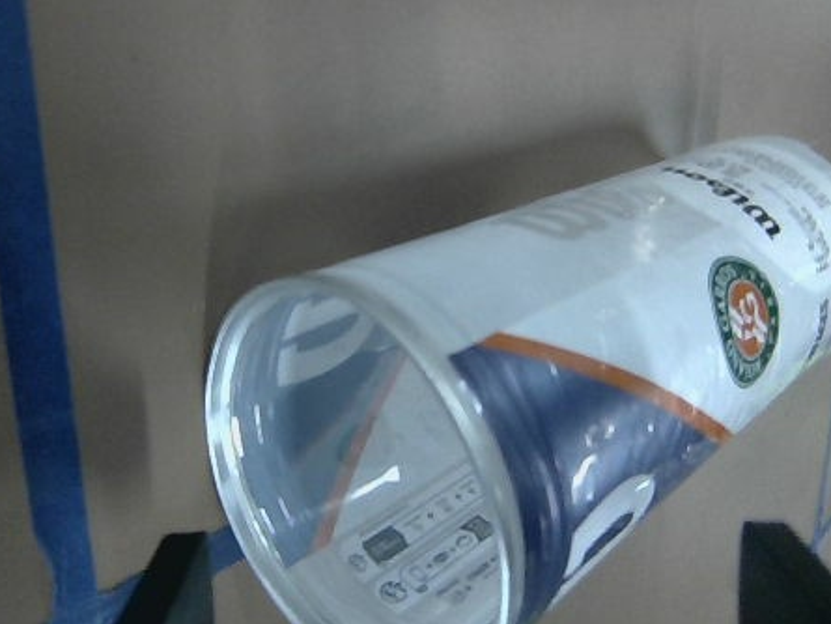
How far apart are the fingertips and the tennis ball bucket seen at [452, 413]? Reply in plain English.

Something like 1.8 in.

